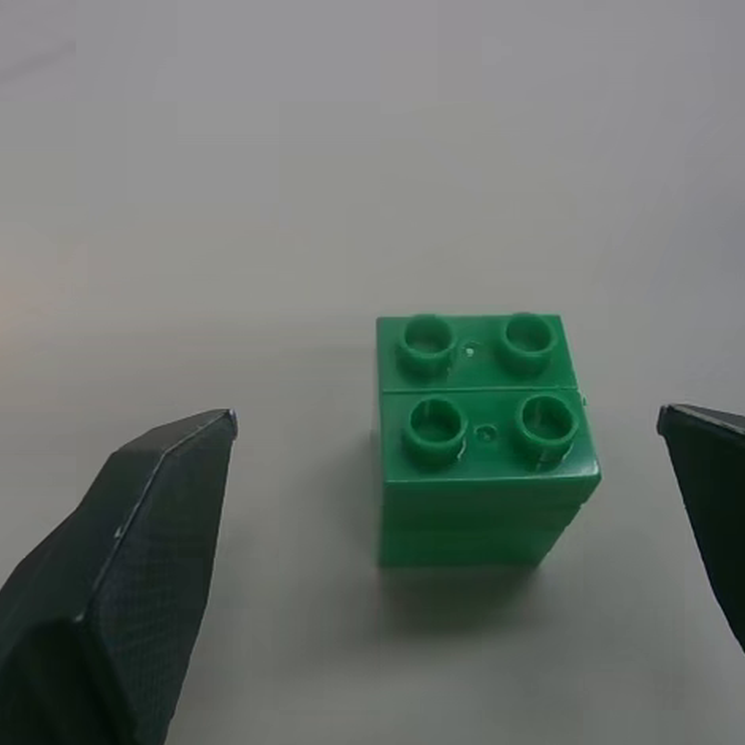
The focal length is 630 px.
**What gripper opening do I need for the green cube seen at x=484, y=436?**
0.031 m.

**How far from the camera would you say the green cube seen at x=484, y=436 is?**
0.093 m.

